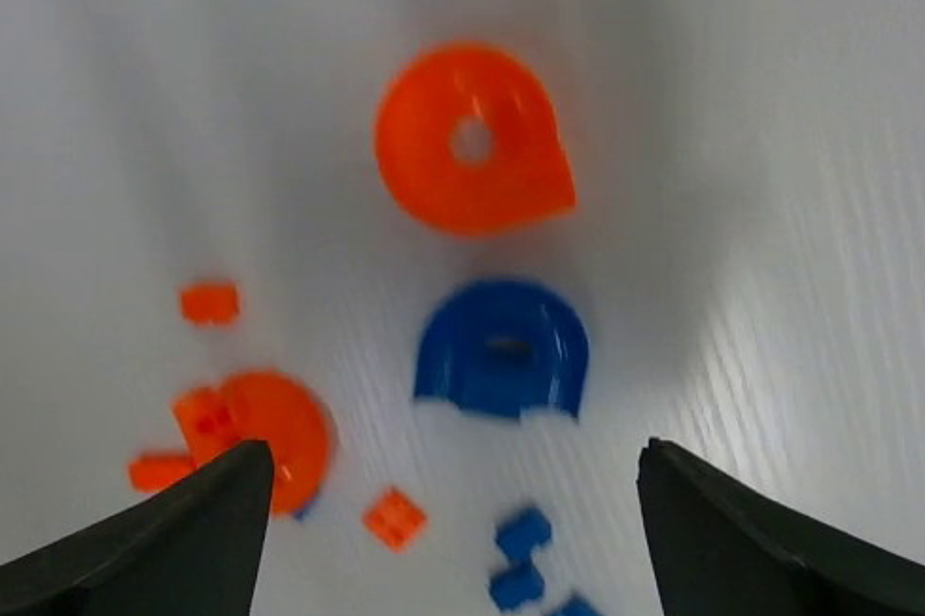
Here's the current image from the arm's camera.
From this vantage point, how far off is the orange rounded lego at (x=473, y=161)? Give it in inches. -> 8.0 in
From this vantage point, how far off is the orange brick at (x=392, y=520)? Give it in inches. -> 9.5 in
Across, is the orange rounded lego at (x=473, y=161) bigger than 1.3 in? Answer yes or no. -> yes
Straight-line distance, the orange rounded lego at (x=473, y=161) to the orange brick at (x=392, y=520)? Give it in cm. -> 11.6 cm
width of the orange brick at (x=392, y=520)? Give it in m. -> 0.016 m
